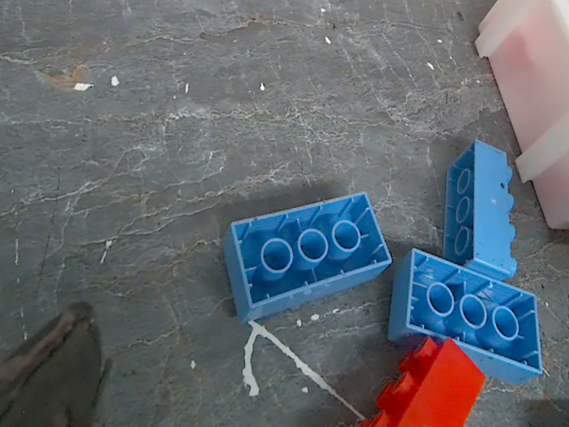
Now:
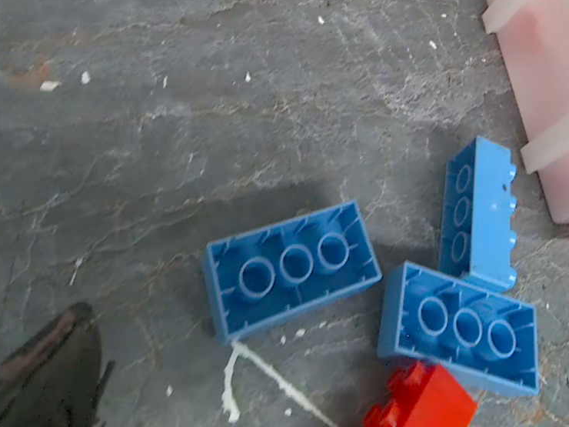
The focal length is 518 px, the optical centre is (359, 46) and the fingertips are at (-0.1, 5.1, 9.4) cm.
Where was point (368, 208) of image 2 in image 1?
[376, 206]
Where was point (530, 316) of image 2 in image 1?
[532, 305]
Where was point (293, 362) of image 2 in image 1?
[308, 344]
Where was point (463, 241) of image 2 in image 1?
[465, 235]
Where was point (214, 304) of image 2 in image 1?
[237, 280]
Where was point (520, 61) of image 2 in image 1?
[512, 80]
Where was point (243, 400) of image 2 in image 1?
[262, 377]
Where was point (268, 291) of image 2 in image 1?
[287, 269]
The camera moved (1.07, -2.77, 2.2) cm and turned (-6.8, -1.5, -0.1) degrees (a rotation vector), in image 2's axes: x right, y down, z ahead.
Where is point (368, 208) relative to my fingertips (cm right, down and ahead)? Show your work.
Match in image 1: (376, 206)
Lens distortion: small
Without the rotation = (376, 206) rotated by (6.8, 1.5, 0.1) degrees = (389, 141)
Disparity in y = 141 − 208 = -67 px
Pixels from centre = 141 − 46 = 95 px
Depth = (focal length × move down − pixels from centre × move ahead) / disparity = (518 × (-2.77) − 95 × 2.2) / (-67) = (-1434.86 − 209) / (-67) = -1643.86 / (-67) = 24.5 cm
Right of the camera ≈ 0.4 cm
Down from the camera ≈ 7.2 cm
Offset = (right, down, depth) − fingertips = (0.4, 7.2, 24.5) − (-0.1, 5.1, 9.4) = (0.5, 2.1, 15.1) cm
Would the fingertips close on that exact spot? no
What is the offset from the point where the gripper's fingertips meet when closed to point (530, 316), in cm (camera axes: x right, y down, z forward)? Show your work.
Match in image 1: (532, 305)
Lens distortion: small
Without the rotation = (532, 305) rotated by (6.8, 1.5, 0.1) degrees = (538, 234)
Disparity in y = 234 − 316 = -82 px
Pixels from centre = 234 − 46 = 188 px
Depth = (focal length × move down − pixels from centre × move ahead) / disparity = (518 × (-2.77) − 188 × 2.2) / (-82) = (-1434.86 − 413.6) / (-82) = -1848.46 / (-82) = 22.5 cm
Right of the camera ≈ 7.4 cm
Down from the camera ≈ 11.0 cm
Offset = (right, down, depth) − fingertips = (7.4, 11.0, 22.5) − (-0.1, 5.1, 9.4) = (7.5, 5.9, 13.1) cm
Would the fingertips close on that exact spot? no
